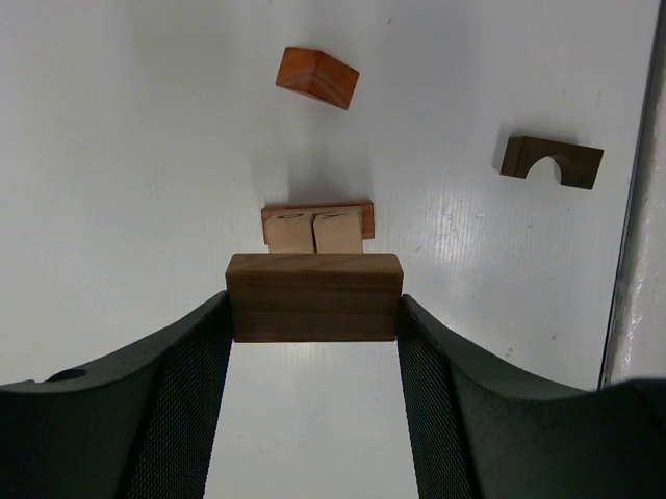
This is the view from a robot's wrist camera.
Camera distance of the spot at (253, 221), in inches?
The camera is 13 in from the spot at (253, 221).
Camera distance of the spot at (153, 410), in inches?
The camera is 3 in from the spot at (153, 410).
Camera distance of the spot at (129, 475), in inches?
The camera is 3 in from the spot at (129, 475).
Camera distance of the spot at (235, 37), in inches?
The camera is 12 in from the spot at (235, 37).
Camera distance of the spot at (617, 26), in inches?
The camera is 12 in from the spot at (617, 26).
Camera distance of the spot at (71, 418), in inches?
The camera is 2 in from the spot at (71, 418).
